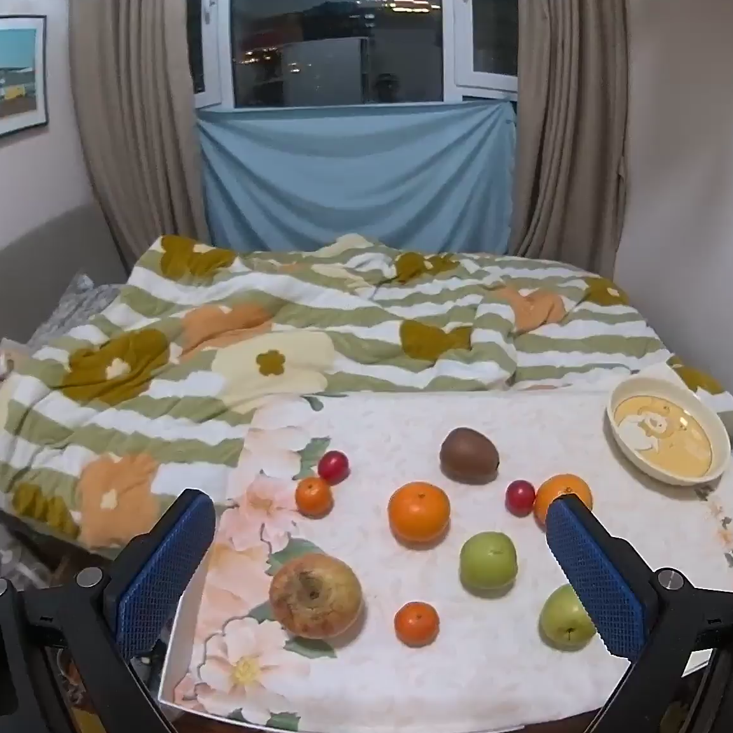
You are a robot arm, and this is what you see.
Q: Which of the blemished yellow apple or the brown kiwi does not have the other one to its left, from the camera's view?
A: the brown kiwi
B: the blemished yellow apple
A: B
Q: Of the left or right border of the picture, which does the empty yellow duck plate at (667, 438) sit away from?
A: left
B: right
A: A
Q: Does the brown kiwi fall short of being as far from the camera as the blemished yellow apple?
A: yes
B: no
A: B
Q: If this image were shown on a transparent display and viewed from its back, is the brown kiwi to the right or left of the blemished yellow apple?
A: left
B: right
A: A
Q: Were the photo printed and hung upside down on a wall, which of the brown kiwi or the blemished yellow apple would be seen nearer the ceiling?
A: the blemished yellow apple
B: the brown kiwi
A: A
